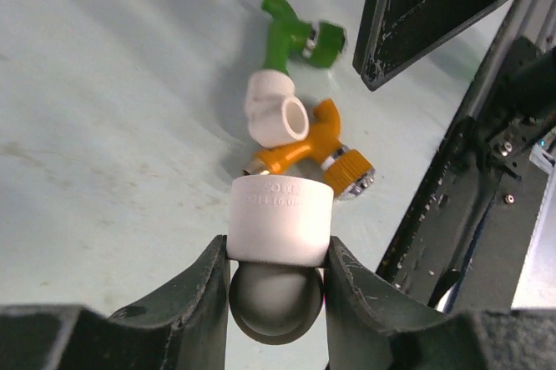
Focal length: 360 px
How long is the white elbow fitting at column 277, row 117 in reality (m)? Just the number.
0.061
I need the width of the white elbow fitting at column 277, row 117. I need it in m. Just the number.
0.042
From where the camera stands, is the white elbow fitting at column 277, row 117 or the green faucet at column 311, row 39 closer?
white elbow fitting
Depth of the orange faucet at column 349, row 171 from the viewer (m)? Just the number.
0.278
